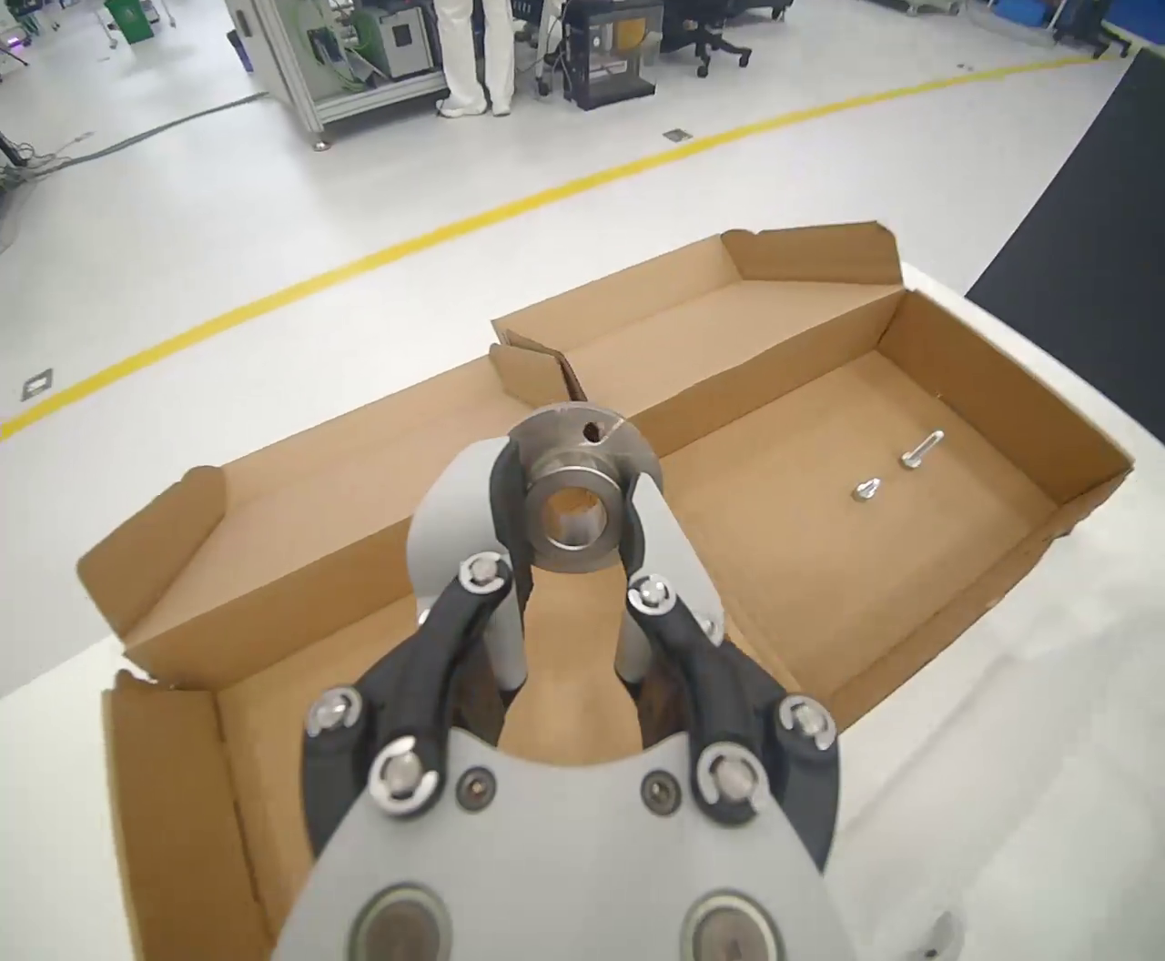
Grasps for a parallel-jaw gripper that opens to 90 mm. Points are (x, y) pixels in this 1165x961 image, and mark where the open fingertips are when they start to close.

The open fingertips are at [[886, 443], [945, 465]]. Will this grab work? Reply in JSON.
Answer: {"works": true}

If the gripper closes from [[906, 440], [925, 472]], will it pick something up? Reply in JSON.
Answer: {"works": true}

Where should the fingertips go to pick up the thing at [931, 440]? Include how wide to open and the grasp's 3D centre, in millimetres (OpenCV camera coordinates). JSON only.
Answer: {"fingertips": [[902, 440], [927, 471]], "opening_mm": 32, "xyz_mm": [283, -25, 344]}

